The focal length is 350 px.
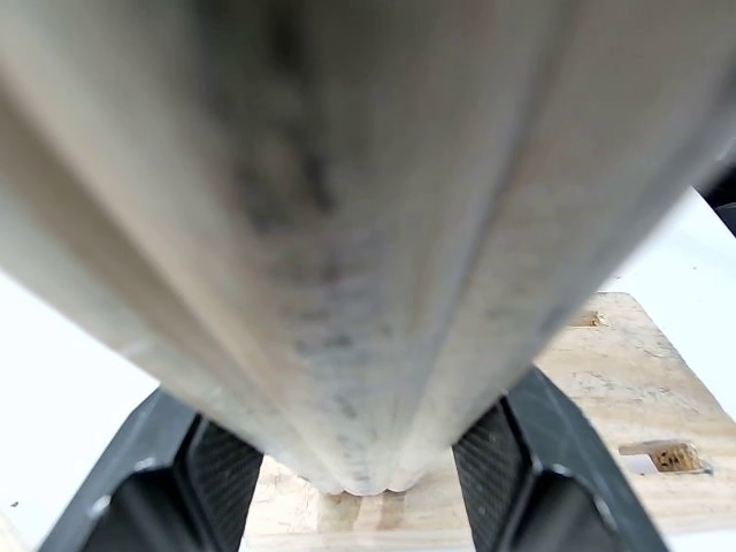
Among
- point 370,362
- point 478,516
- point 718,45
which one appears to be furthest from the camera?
point 478,516

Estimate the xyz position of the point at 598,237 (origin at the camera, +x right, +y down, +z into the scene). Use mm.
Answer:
(23, -6, 34)

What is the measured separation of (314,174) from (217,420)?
2.02 inches

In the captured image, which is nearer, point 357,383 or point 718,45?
point 718,45

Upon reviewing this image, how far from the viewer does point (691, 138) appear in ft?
0.094

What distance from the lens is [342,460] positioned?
0.238 ft

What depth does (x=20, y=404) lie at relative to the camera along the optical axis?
7.34 inches

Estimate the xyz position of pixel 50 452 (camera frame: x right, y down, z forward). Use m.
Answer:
(-0.157, 0.078, 0.169)

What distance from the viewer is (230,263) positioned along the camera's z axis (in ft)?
0.111

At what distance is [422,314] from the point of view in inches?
1.57

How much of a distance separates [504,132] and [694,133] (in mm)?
17

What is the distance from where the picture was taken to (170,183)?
0.095 ft

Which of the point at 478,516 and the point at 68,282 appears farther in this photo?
the point at 478,516

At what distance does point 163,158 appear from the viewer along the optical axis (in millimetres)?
28

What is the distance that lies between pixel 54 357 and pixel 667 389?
0.312 m

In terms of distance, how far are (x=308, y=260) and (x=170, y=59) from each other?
0.058 ft

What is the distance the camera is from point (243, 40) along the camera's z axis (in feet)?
0.074

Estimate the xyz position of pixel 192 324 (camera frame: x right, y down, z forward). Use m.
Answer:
(-0.021, 0.004, 0.041)

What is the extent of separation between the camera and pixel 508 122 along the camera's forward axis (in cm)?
2.6

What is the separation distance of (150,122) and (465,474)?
3.08 inches

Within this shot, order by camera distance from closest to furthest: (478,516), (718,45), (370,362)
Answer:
(718,45) → (370,362) → (478,516)

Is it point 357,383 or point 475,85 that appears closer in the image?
point 475,85
